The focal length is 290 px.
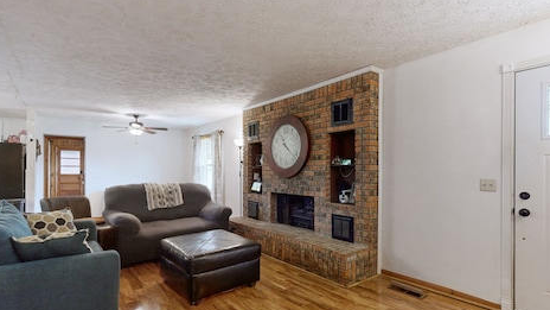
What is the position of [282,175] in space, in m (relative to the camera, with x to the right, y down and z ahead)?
(0.10, 0.31, 4.25)

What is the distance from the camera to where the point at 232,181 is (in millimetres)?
5824

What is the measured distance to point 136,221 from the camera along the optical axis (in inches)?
138

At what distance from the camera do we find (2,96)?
13.5ft

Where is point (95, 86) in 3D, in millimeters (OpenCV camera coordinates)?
(-2415, -912, 3719)

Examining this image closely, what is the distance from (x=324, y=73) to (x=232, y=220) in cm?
266

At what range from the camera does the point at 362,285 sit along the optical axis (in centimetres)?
302

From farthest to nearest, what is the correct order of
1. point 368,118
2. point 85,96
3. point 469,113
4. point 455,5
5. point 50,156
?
point 50,156 > point 85,96 > point 368,118 > point 469,113 > point 455,5

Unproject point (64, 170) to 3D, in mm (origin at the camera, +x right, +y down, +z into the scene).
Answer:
(-4779, 359, 6133)

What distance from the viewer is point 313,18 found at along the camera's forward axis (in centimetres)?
224

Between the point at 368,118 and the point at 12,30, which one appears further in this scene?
the point at 368,118

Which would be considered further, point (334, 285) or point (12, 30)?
point (334, 285)

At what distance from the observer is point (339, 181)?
382cm

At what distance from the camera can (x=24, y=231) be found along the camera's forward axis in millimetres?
1985

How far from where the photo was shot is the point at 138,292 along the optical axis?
2.67m

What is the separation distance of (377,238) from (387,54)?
6.52 ft

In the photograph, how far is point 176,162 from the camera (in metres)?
7.69

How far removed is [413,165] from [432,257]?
941 millimetres

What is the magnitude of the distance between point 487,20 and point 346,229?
232 cm

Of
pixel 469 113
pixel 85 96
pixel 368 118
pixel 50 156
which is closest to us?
pixel 469 113

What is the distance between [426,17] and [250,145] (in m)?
3.27

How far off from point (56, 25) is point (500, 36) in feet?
11.9
